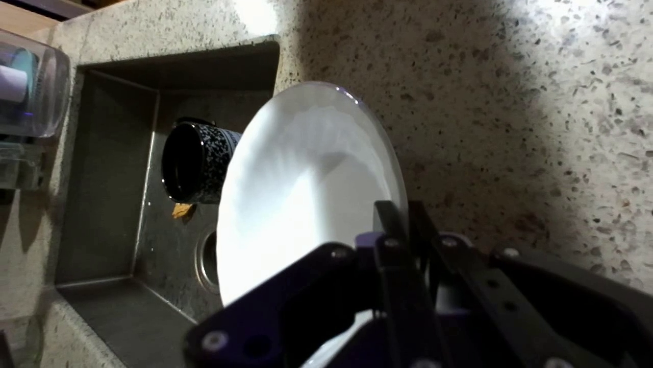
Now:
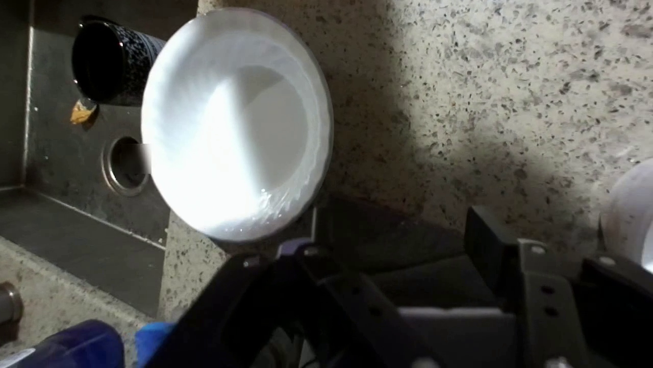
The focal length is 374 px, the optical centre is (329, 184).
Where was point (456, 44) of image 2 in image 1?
[618, 111]
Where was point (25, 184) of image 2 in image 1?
[133, 274]
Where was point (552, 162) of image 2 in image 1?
out of view
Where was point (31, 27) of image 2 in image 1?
[153, 132]
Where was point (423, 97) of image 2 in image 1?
[567, 194]
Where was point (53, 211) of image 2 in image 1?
[149, 304]
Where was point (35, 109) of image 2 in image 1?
[149, 204]
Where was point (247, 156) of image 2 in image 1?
hidden
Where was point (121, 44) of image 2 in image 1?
[202, 142]
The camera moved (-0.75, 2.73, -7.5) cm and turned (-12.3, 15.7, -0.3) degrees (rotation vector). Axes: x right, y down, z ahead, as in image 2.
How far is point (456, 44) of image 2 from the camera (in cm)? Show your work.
In image 1: (618, 111)
Lens distortion: small
Corrected for the turn = (618, 111) rotated by (12.3, -15.7, 0.3) degrees = (492, 42)
Parallax in x = 492 - 456 = 36 px
Pixels from centre = 492 - 329 = 163 px
Depth = (focal length * move right - pixels from centre * move ahead) / parallax = (374 * (-0.75) - 163 * (-7.5)) / 36 = (-280.5 - (-1222.5)) / 36 = 942 / 36 = 26.2 cm
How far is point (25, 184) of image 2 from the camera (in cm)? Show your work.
In image 1: (133, 274)
Lens distortion: small
Corrected for the turn = (133, 274) rotated by (12.3, -15.7, 0.3) degrees = (-15, 200)
Parallax in x = -15 - 25 = -40 px
Pixels from centre = -15 - 329 = -344 px
Depth = (focal length * move right - pixels from centre * move ahead) / parallax = (374 * (-0.75) - (-344) * (-7.5)) / (-40) = (-280.5 - 2580) / (-40) = -2860.5 / (-40) = 71.5 cm
